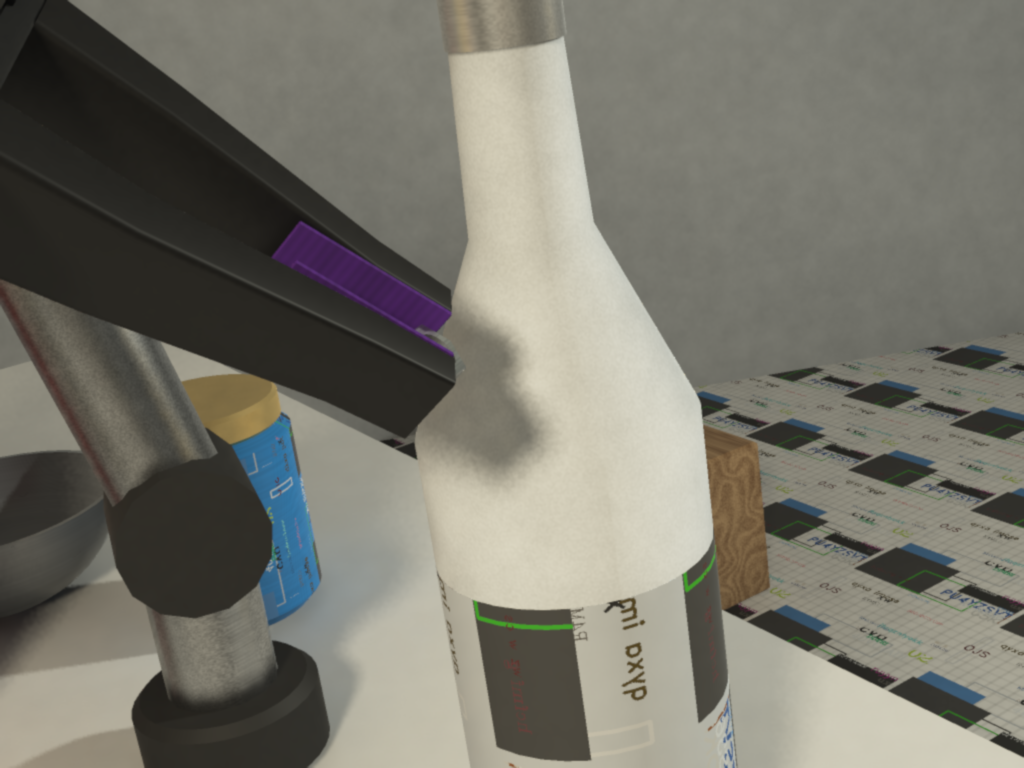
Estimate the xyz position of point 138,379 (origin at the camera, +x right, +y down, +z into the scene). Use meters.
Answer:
(-0.135, -0.002, 0.502)

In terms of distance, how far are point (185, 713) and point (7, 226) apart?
1.190 feet

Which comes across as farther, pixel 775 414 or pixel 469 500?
pixel 775 414

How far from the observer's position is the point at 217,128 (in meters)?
0.268

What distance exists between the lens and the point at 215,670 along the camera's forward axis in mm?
539

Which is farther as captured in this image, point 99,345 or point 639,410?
point 99,345

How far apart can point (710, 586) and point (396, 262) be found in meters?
0.136

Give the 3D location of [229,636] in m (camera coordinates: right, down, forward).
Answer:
(-0.110, 0.098, 0.538)

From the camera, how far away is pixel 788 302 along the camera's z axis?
326.5cm

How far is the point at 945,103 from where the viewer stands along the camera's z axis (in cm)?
316.1

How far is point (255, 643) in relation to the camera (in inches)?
21.55

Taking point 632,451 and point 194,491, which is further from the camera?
point 194,491

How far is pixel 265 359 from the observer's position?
0.251 meters

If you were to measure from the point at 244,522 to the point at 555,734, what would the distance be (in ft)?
0.657

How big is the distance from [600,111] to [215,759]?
267.1cm

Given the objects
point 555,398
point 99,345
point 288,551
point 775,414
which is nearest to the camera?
point 555,398

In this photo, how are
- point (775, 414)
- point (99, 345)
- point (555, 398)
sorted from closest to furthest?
point (555, 398), point (99, 345), point (775, 414)

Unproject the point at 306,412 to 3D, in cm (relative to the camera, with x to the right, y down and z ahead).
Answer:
(-14.6, 2.0, 98.6)

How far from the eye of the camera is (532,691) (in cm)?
35.3

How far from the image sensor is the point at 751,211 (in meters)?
3.187

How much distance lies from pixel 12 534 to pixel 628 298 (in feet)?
1.876

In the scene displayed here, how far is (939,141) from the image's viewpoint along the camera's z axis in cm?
318.6

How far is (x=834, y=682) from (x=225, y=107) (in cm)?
263.1
